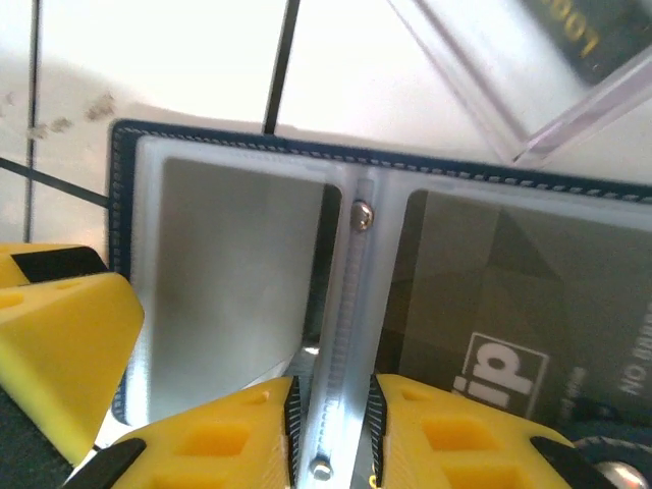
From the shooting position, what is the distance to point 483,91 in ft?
0.284

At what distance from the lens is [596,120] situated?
0.079 m

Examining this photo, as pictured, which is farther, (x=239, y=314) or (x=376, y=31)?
(x=239, y=314)

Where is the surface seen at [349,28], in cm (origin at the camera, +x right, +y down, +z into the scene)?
(0.6, -5.3, 9.6)

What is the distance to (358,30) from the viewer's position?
3.75 inches

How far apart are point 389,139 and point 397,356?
53 mm

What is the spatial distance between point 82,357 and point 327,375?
5.8cm

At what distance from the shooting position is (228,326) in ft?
0.399

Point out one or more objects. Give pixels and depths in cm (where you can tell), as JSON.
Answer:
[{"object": "clear plastic box", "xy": [479, 93]}, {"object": "dark credit card", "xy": [489, 307], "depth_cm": 8.8}]

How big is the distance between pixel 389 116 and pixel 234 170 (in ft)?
0.147

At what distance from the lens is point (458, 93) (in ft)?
0.291

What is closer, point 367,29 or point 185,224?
point 367,29

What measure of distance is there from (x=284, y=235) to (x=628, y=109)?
80 millimetres

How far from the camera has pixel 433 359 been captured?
95 mm

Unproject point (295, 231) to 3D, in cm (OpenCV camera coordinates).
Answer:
(-0.8, -0.5, 10.7)

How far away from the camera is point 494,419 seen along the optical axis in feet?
0.226

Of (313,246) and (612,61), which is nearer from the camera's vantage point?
(612,61)

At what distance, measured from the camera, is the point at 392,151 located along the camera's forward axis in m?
0.096
